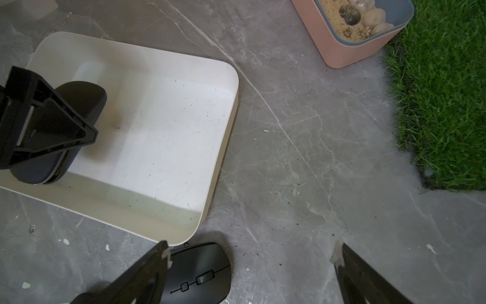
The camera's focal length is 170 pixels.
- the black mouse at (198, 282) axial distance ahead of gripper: 0.03 meters
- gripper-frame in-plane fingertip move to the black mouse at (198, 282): left: 0.05 meters and down: 0.09 meters
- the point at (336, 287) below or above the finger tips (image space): below
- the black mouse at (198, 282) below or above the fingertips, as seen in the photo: below
